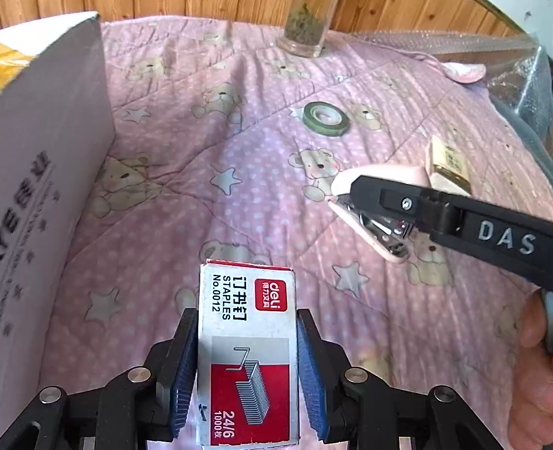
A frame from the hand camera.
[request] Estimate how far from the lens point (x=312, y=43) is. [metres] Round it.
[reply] 0.40 metres
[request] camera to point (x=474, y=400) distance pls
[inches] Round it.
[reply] 7 inches
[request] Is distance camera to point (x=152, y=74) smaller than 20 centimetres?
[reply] No
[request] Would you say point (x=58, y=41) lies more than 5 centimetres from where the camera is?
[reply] Yes
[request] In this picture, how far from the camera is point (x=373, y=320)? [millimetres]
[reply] 198 millimetres
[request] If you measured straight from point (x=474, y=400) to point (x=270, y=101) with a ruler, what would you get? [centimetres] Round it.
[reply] 35 centimetres
